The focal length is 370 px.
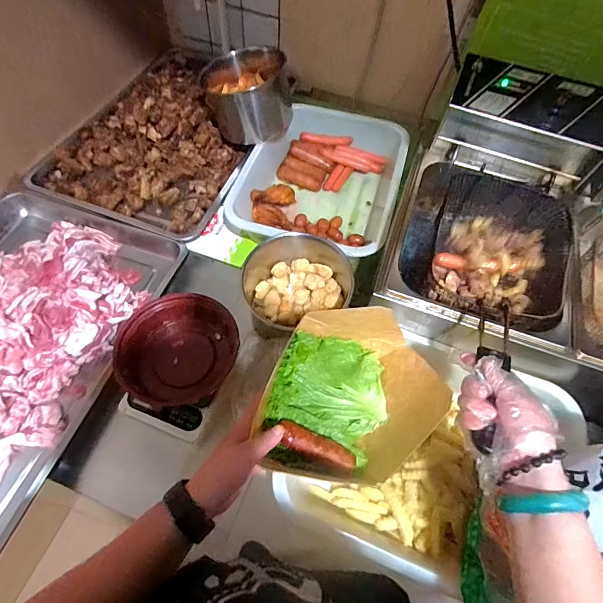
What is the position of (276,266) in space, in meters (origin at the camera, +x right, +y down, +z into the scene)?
(-0.046, -0.064, 0.671)

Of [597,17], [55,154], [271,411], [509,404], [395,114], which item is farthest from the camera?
[395,114]

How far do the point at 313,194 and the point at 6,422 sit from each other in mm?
672

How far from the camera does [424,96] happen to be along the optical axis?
2.950ft

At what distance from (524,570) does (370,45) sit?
992 millimetres

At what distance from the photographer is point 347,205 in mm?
803

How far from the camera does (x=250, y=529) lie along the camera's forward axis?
50.2 cm

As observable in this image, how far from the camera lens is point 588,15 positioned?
0.63 metres

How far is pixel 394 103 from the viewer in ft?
3.08

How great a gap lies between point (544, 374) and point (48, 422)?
0.75 metres

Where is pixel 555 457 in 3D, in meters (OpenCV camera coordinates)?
(0.221, 0.136, 0.322)

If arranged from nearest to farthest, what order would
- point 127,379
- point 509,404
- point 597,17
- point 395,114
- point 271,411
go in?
point 509,404 < point 271,411 < point 127,379 < point 597,17 < point 395,114

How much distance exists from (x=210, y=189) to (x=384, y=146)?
15.78 inches

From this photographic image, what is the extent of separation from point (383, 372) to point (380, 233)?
266 mm

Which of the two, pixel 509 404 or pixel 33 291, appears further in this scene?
pixel 33 291

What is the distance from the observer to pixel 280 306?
653 mm

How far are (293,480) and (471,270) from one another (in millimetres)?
417

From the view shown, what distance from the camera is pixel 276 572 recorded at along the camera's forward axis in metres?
0.34

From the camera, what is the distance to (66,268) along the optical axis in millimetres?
623

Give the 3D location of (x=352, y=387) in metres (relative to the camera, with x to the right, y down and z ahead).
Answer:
(0.069, 0.115, 0.495)

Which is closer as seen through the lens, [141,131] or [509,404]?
[509,404]

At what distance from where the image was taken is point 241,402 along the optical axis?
58.6 cm
